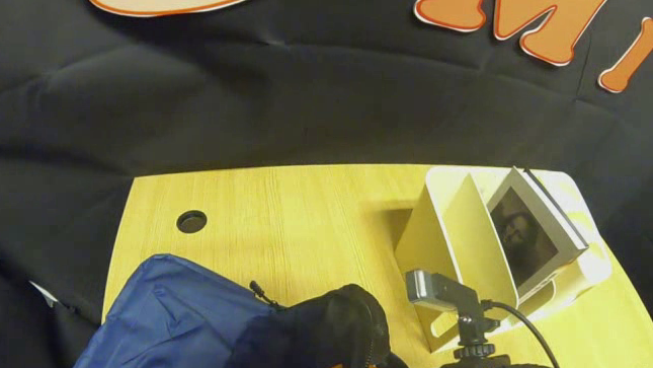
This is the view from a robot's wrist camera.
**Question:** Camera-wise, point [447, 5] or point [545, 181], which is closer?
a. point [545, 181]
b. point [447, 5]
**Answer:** b. point [447, 5]

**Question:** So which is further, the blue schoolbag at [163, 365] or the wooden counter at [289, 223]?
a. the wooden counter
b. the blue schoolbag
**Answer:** a. the wooden counter

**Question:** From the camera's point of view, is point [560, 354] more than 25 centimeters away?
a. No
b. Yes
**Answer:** b. Yes

